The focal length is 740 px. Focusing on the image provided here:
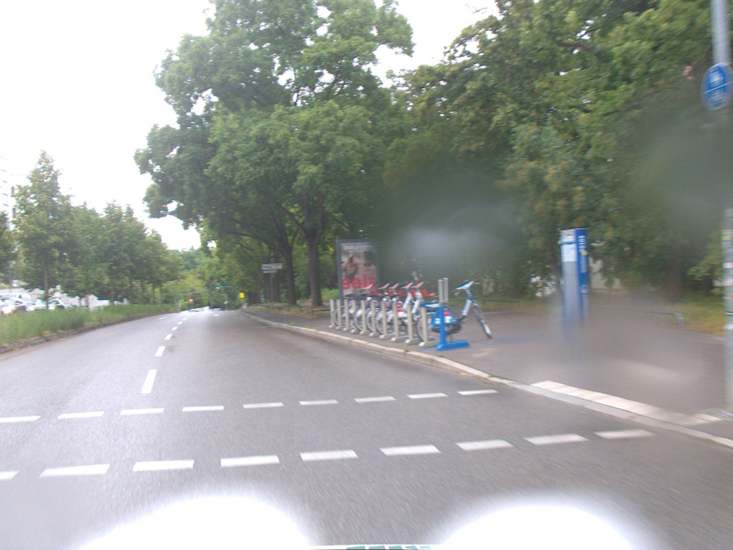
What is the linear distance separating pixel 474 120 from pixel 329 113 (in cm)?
476

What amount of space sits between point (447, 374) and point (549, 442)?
15.0 feet

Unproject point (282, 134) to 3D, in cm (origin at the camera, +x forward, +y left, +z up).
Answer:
(2432, 277, 440)

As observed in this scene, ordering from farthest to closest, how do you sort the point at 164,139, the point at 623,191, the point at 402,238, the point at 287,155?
the point at 402,238 > the point at 164,139 > the point at 287,155 > the point at 623,191

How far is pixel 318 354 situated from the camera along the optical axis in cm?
1470

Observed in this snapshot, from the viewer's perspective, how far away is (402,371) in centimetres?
1159

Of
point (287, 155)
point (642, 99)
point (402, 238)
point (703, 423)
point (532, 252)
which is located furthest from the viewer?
point (402, 238)

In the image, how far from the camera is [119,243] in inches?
1871

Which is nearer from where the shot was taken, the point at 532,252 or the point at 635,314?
the point at 635,314

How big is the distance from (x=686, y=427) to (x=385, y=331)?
32.9 feet

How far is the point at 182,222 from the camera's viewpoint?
152 feet

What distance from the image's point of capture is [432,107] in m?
22.0

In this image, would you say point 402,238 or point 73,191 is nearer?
point 73,191

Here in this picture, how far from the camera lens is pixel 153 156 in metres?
29.6

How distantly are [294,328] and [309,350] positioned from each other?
7.83 meters

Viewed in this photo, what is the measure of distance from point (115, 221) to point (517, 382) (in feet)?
136

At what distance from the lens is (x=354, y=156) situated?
80.1 ft

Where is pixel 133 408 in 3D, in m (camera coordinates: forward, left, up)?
(8.97, 2.83, -1.54)

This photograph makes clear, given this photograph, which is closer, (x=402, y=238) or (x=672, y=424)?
(x=672, y=424)

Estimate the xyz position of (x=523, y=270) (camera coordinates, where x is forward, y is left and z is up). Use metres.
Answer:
(23.23, -4.93, 0.13)

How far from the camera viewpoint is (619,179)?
17386 millimetres

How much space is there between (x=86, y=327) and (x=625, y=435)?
27.8 meters

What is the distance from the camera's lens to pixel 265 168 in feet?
82.9
